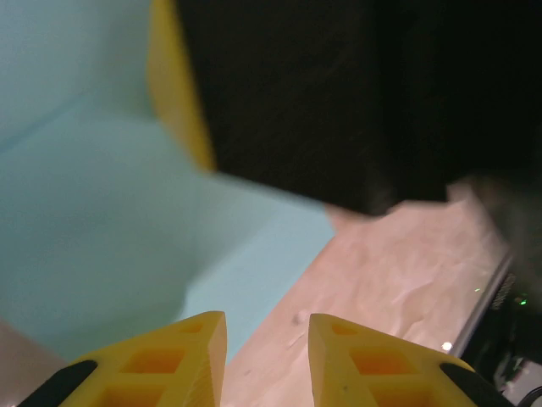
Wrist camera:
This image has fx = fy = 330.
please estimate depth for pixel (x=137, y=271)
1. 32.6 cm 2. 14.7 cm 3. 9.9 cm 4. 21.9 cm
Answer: 3.
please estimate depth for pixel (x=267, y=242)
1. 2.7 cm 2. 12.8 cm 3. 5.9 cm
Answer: 2.
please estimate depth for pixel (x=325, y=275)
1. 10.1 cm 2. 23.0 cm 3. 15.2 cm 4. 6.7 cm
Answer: 3.
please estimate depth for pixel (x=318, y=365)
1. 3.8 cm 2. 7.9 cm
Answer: 2.
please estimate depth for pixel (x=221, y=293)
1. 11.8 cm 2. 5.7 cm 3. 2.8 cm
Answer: 1.
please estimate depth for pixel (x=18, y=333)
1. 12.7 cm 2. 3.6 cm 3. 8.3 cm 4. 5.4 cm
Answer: 3.
